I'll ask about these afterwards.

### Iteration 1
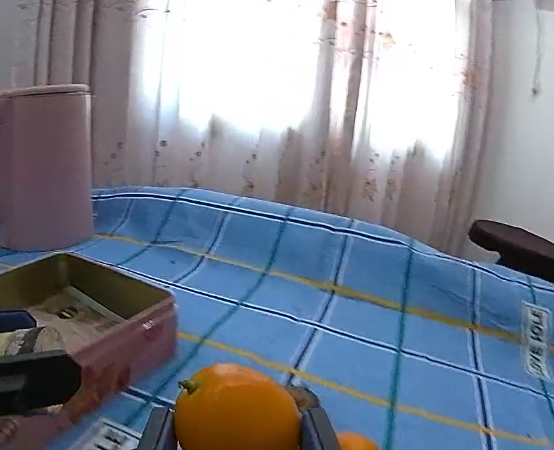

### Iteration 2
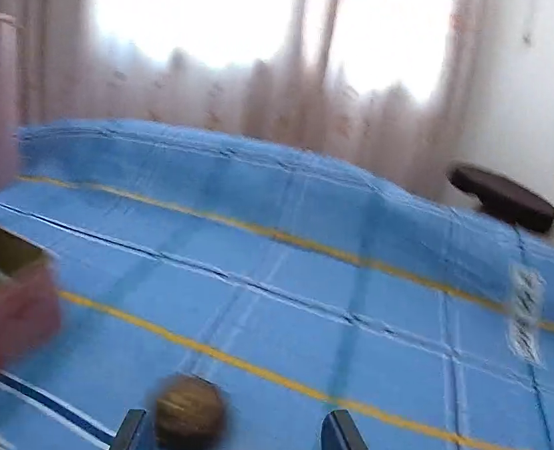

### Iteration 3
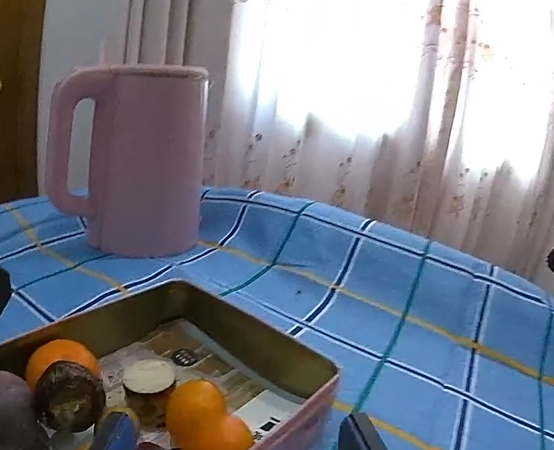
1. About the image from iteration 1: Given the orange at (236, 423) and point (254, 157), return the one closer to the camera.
the orange at (236, 423)
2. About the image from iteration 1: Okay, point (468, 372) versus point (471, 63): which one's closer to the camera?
point (468, 372)
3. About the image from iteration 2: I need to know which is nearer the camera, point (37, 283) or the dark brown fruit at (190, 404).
the dark brown fruit at (190, 404)
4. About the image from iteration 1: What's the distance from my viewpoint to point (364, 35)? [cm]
roughly 153.0 centimeters
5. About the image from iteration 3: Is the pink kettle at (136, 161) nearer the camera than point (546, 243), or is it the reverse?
the pink kettle at (136, 161)
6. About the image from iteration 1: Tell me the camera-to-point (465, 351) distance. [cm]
roughly 34.7 centimeters
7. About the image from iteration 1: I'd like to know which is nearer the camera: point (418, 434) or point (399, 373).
point (418, 434)
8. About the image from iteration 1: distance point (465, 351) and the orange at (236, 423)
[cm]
roughly 31.9 centimeters
